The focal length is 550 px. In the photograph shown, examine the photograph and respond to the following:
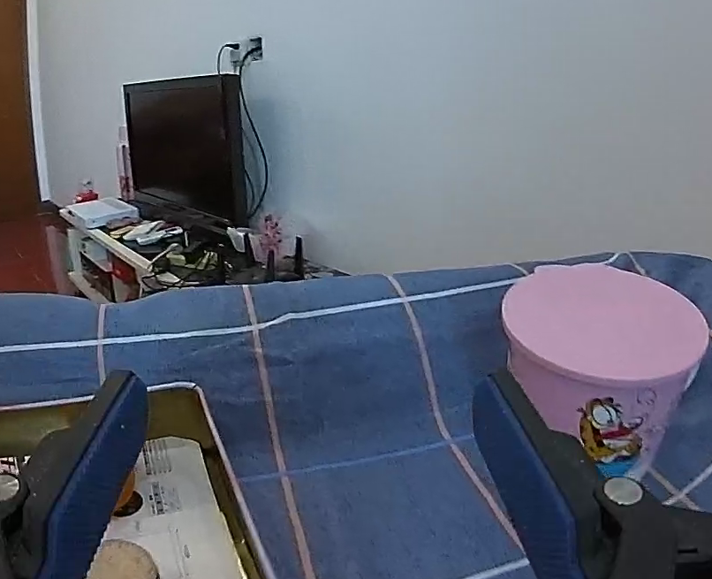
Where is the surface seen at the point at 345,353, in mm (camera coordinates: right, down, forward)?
(-5, 35, 302)

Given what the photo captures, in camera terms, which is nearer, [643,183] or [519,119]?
[643,183]

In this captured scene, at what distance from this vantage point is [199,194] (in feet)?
5.463

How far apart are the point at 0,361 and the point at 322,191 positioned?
122.9 centimetres

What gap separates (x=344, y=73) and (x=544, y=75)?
551mm

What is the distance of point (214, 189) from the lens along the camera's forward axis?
1.589 meters

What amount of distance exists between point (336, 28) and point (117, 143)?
1.644 meters

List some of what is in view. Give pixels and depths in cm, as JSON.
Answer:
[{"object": "pink tub", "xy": [607, 360], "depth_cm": 20.5}]

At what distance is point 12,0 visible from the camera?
10.370 feet

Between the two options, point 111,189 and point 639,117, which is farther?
point 111,189

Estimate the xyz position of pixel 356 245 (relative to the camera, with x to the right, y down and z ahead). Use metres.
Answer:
(0.001, -0.114, 1.407)

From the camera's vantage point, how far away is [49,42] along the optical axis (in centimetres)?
312.7

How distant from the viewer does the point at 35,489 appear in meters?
0.071

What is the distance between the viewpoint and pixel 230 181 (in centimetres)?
151.6

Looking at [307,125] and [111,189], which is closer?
[307,125]

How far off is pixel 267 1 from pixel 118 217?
102.1 cm

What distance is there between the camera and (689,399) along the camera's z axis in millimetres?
261

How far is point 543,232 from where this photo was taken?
3.360ft
